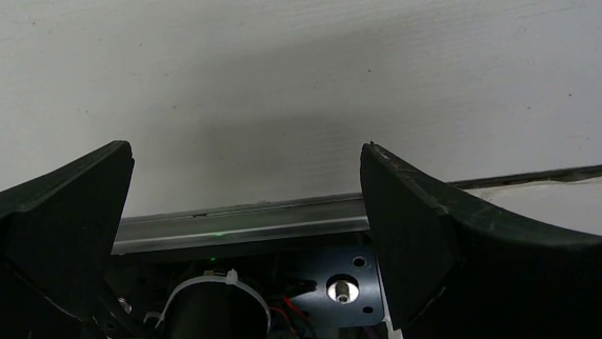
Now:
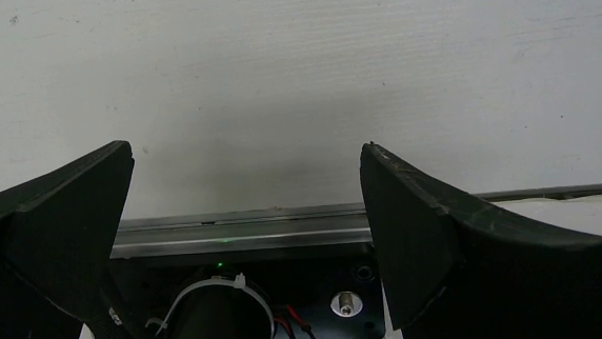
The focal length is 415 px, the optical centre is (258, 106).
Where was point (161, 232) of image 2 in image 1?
[151, 228]
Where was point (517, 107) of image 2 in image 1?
[518, 88]
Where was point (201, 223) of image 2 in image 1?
[193, 216]
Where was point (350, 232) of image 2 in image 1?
[346, 221]
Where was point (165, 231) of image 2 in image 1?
[155, 227]
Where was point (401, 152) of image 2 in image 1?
[392, 140]
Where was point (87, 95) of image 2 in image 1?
[57, 99]
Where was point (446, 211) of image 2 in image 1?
on the gripper
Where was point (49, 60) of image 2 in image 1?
[12, 66]
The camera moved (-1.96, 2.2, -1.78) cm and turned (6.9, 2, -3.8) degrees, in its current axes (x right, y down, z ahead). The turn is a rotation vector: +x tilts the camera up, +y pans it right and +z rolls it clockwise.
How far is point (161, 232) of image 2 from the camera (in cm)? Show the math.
Match in image 1: (151, 228)
Lens distortion: small
Without the rotation = (151, 228) rotated by (-6.9, -2, 3.8) degrees = (120, 278)
Disparity in y = 278 - 232 = 46 px
Pixels from centre = 278 - 106 = 172 px
Depth = (focal length * move down - pixels from centre * move ahead) / disparity = (415 * 2.2 - 172 * (-1.78)) / 46 = (913 - (-306.16)) / 46 = 1219.16 / 46 = 26.5 cm
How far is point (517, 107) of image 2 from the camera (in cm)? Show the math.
Match in image 1: (518, 88)
Lens distortion: small
Without the rotation = (518, 88) rotated by (-6.9, -2, 3.8) degrees = (498, 154)
Disparity in y = 154 - 107 = 47 px
Pixels from centre = 154 - 106 = 48 px
Depth = (focal length * move down - pixels from centre * move ahead) / disparity = (415 * 2.2 - 48 * (-1.78)) / 47 = (913 - (-85.44)) / 47 = 998.44 / 47 = 21.2 cm
